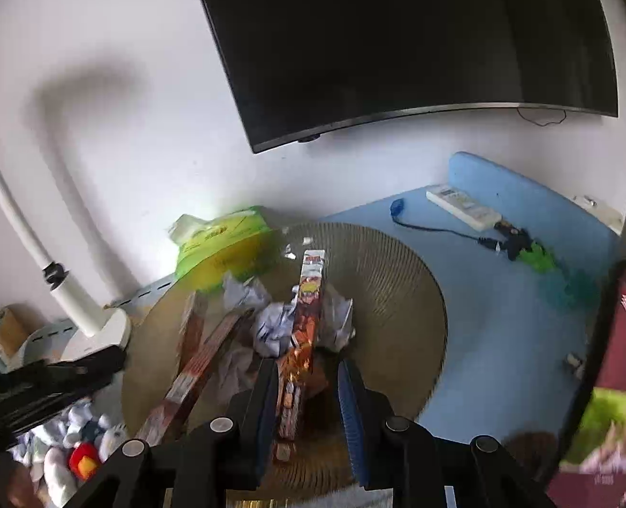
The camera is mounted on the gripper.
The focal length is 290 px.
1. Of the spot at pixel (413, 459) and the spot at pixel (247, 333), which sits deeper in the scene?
the spot at pixel (247, 333)
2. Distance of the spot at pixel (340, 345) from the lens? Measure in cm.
24.2 cm
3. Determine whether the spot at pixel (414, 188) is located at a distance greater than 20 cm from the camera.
yep
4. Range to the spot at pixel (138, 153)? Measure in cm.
33.2 cm
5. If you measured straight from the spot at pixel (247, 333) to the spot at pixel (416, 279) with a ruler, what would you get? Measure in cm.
14.7 cm
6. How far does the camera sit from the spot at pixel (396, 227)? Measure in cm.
39.8 cm
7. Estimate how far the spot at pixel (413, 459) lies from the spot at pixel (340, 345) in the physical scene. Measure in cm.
18.8 cm
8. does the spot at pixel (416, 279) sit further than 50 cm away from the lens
nope
